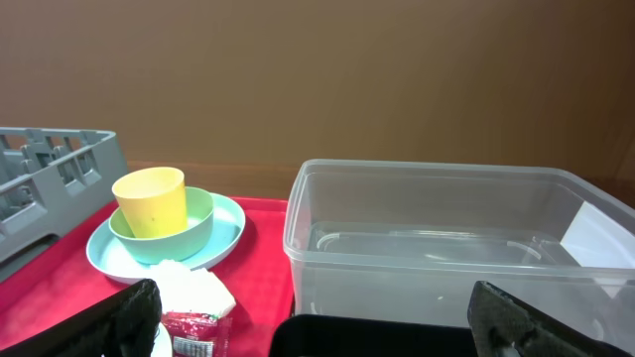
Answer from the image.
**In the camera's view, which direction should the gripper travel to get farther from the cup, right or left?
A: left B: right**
B

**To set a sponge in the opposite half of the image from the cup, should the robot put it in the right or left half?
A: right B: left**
A

